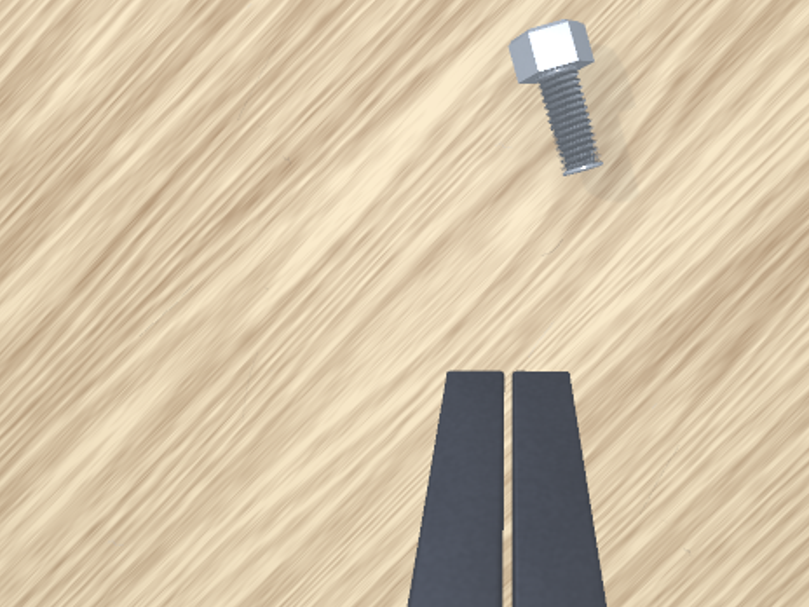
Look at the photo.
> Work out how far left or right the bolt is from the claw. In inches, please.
0.6 inches to the right
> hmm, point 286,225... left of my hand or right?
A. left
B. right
A
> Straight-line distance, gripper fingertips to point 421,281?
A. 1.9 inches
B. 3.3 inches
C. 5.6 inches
C
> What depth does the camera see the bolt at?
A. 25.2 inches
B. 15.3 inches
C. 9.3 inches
C
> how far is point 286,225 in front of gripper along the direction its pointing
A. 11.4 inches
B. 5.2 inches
B
